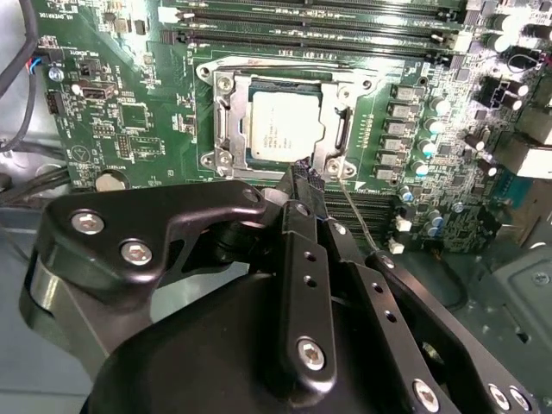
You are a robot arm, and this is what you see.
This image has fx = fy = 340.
Camera distance of the cpu cover at pixel (226,121)? I need it in centimeters.
Close to 20.5 centimeters.
Please tell me the depth of the spot at pixel (374,317) as seen from the camera. I need it in centimeters.
The spot at pixel (374,317) sits about 8.1 centimeters away.
Is the spot at pixel (42,320) nearer than 13 centimeters to the camera or not? Write 1 for yes and 0 for no.
1
